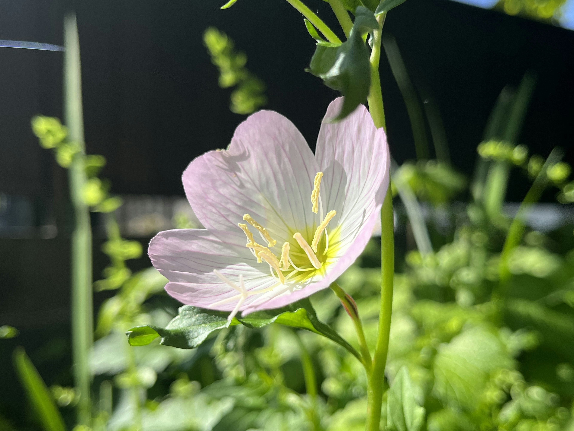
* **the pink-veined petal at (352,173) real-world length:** 3 cm
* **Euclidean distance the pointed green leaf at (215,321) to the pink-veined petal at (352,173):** 4 cm
